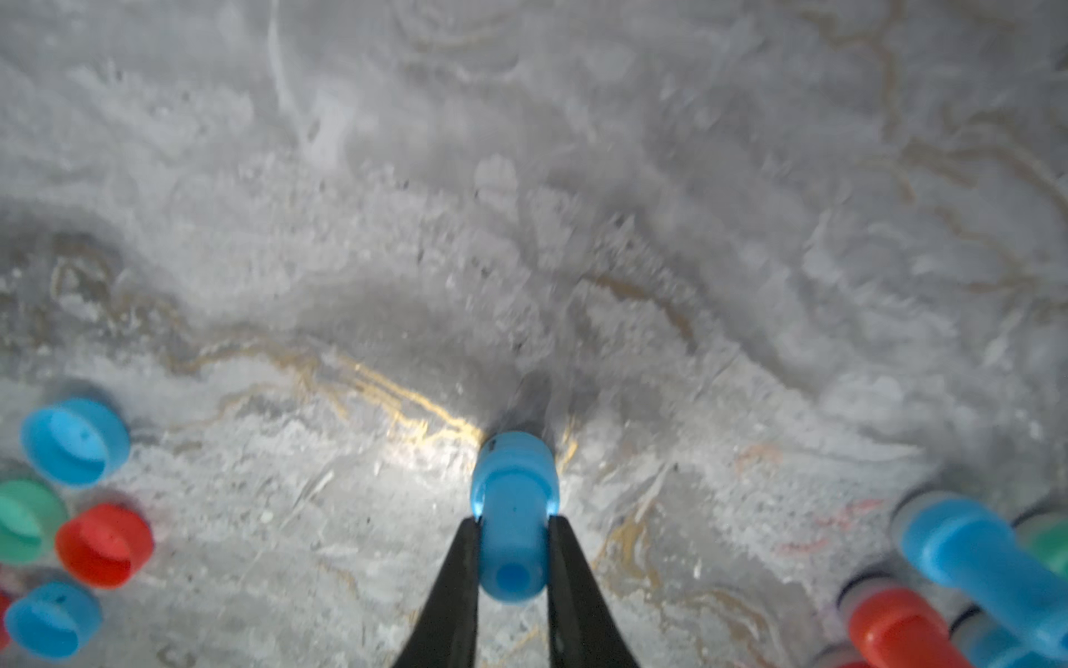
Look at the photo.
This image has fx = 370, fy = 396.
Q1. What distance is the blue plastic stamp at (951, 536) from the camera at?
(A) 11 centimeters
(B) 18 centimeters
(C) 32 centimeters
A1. A

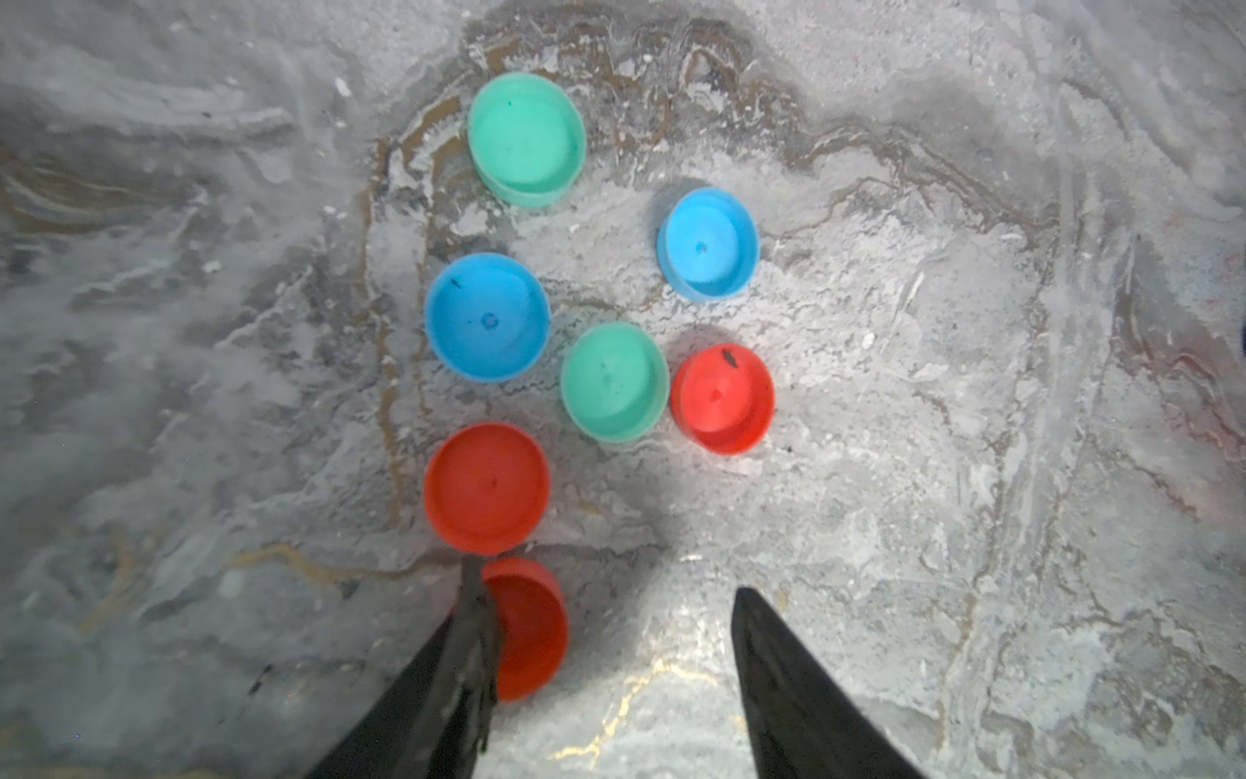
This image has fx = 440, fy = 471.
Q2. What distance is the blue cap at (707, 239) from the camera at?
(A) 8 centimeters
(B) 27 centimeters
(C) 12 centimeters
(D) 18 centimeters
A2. C

